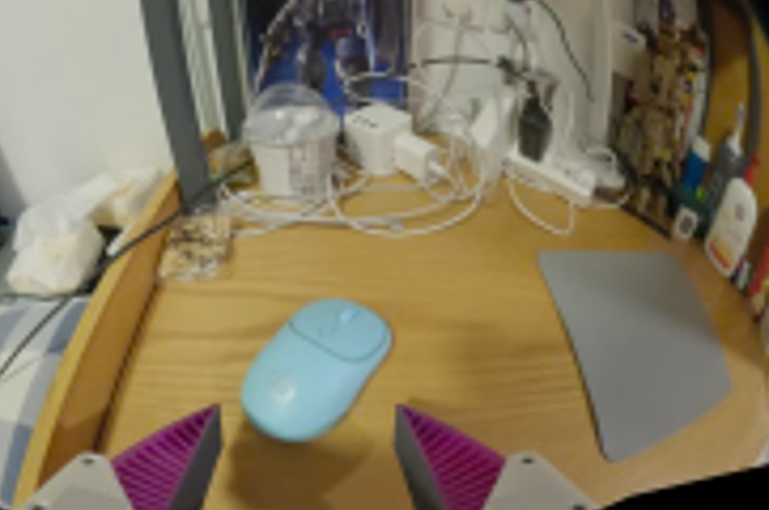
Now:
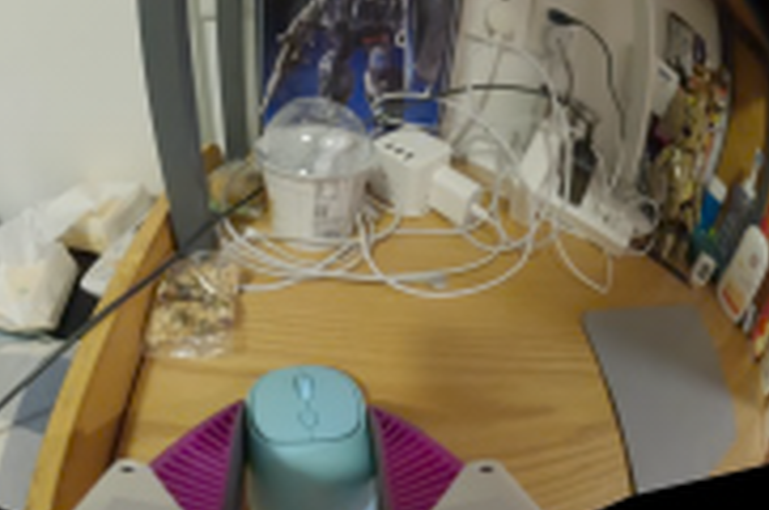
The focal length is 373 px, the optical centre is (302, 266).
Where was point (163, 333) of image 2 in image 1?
[171, 267]
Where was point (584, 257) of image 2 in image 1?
[544, 206]
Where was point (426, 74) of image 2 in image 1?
[388, 57]
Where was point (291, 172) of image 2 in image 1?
[268, 141]
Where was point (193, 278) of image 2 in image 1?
[195, 225]
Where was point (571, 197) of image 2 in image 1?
[531, 155]
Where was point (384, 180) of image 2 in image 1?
[355, 148]
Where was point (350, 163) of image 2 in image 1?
[315, 131]
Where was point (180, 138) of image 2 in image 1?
[182, 120]
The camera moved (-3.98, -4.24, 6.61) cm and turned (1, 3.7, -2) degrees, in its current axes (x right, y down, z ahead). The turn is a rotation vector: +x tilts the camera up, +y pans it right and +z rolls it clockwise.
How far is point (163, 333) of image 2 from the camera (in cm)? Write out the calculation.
Match in image 1: (171, 267)
Lens distortion: too large to triangulate
Depth by eye ≈ 23.2 cm
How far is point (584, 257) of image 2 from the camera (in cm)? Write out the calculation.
Match in image 1: (544, 206)
Lens distortion: too large to triangulate
Depth by eye ≈ 30.8 cm
